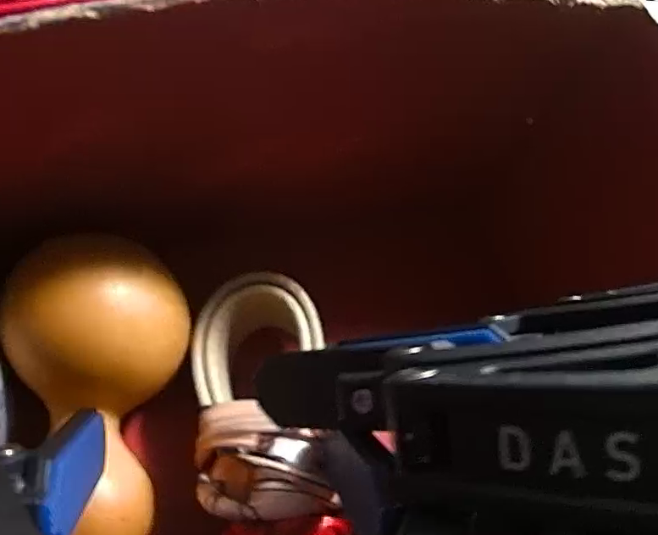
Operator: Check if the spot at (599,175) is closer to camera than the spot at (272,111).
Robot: no
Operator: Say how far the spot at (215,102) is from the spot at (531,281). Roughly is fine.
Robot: 16 cm
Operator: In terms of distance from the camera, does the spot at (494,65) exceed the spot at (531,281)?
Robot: no
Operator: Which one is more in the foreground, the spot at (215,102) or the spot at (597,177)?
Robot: the spot at (215,102)
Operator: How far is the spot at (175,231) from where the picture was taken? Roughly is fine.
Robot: 21 cm
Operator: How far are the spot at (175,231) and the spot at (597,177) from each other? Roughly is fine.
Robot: 15 cm
